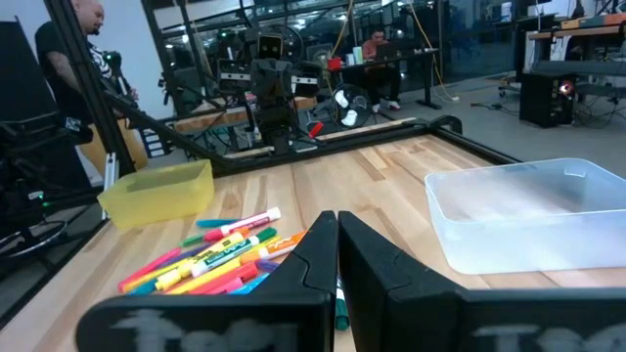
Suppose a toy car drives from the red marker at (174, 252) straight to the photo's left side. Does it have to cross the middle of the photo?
no
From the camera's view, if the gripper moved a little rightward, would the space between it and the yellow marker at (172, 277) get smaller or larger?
larger
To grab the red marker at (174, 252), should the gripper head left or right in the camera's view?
left
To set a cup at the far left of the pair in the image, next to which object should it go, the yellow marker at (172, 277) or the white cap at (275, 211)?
the yellow marker
